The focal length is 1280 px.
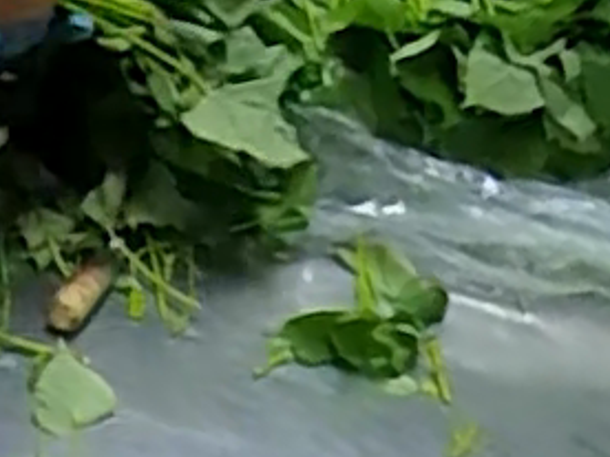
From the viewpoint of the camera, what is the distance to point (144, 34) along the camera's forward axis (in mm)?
960

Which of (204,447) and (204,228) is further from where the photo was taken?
(204,228)

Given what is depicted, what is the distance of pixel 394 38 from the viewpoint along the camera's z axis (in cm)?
101.2

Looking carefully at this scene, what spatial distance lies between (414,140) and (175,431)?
329 mm

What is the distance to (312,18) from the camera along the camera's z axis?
43.06 inches

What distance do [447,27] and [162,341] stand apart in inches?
13.43

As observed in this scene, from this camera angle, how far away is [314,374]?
91.2 cm

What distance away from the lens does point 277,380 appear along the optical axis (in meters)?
0.905

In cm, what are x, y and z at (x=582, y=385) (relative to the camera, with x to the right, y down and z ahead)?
(20.6, 11.8, 104.3)

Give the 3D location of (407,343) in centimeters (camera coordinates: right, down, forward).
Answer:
(7.1, 8.2, 96.1)

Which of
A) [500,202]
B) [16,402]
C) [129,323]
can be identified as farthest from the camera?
[500,202]

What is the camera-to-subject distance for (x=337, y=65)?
102.7 centimetres

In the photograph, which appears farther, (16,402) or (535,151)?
(535,151)

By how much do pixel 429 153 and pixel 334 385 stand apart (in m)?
0.214

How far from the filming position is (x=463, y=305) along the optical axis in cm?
104.4

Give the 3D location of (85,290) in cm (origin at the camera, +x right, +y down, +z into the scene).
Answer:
(-15.7, 4.5, 91.7)

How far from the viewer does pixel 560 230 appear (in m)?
1.036

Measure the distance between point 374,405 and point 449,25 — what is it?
31.5 cm

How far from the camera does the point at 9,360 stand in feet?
2.848

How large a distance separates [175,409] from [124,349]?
71 mm

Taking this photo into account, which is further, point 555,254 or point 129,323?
point 555,254

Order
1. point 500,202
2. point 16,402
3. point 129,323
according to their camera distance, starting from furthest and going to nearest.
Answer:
point 500,202
point 129,323
point 16,402

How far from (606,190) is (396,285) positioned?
0.627 ft
